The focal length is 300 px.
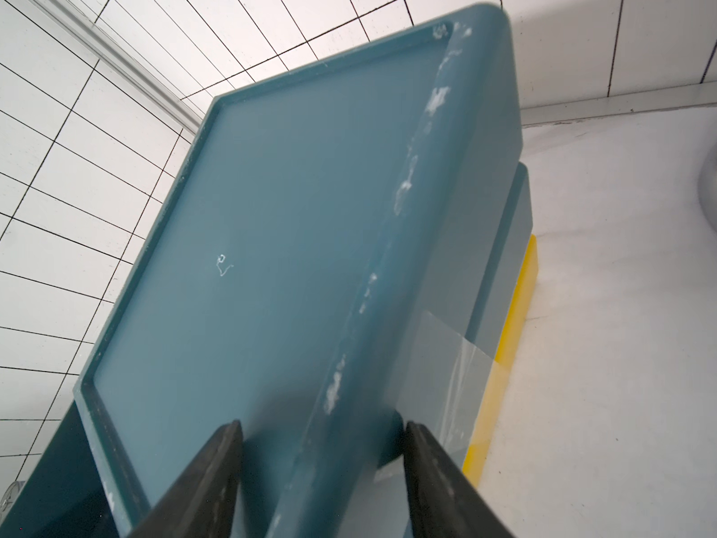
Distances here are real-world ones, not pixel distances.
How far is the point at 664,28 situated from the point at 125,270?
80.1cm

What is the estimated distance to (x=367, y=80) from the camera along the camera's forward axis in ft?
0.40

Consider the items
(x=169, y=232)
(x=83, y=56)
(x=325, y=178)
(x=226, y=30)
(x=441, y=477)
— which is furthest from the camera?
(x=83, y=56)

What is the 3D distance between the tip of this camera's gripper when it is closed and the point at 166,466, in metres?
0.07

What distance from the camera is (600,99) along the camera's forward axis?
318 millimetres

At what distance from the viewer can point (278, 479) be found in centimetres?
8.5

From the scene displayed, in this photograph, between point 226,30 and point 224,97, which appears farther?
point 226,30

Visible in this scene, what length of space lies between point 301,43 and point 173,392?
18.39 inches

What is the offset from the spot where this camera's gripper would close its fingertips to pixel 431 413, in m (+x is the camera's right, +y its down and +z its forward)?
(0.035, -0.006, 0.009)

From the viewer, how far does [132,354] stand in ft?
0.50

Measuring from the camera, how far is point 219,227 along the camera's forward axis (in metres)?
0.15

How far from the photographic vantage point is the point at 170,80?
0.56 metres

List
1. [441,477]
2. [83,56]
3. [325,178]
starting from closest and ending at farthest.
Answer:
[441,477]
[325,178]
[83,56]

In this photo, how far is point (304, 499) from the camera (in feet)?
0.23

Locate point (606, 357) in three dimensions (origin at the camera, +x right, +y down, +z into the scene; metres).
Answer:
(0.177, 0.059, 0.241)

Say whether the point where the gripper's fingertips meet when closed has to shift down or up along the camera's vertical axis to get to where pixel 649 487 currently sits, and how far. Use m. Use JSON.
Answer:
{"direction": "down", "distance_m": 0.075}

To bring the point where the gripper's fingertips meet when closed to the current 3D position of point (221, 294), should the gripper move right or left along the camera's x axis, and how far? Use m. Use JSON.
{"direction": "left", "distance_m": 0.052}

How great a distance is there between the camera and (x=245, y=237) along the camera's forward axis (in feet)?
0.44

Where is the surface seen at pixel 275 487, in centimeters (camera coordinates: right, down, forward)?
(-2.4, 5.8, 8.4)

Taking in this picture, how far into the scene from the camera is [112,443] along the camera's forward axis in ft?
0.43

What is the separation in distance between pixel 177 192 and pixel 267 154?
0.281 feet

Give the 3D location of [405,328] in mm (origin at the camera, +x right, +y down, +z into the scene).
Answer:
(12, 15, 82)

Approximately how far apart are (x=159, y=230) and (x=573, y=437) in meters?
0.32

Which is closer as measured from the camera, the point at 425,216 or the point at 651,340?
the point at 425,216

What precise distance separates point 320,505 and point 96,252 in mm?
683

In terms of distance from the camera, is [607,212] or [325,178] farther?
[607,212]

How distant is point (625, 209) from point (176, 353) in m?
0.34
